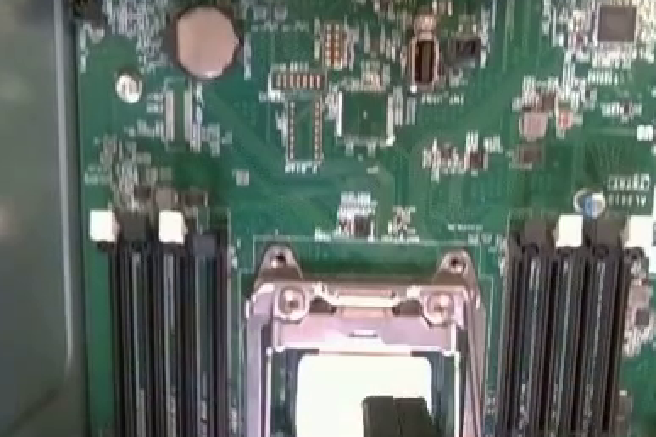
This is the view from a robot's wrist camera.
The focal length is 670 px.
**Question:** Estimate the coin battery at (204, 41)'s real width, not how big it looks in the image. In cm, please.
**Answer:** 1.8cm

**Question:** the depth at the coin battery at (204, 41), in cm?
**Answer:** 19.5cm

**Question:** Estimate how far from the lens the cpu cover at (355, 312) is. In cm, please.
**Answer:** 20.6cm

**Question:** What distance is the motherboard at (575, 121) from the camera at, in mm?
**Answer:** 200mm

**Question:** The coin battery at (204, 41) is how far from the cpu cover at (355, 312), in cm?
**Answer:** 9.3cm

